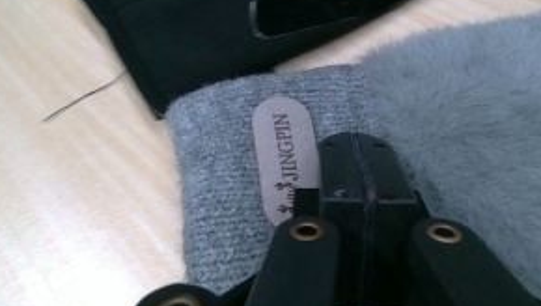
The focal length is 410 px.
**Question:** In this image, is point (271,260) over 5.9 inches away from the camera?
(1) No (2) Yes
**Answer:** (1) No

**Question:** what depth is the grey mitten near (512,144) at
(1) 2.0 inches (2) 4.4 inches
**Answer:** (2) 4.4 inches

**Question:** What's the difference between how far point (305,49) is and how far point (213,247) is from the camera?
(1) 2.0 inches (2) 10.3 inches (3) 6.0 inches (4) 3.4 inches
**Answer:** (1) 2.0 inches

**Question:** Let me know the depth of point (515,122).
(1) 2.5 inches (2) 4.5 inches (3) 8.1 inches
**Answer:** (2) 4.5 inches

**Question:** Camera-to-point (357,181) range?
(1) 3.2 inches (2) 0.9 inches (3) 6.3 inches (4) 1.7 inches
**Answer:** (1) 3.2 inches

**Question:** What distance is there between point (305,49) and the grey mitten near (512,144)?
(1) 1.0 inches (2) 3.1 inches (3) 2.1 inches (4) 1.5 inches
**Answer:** (2) 3.1 inches

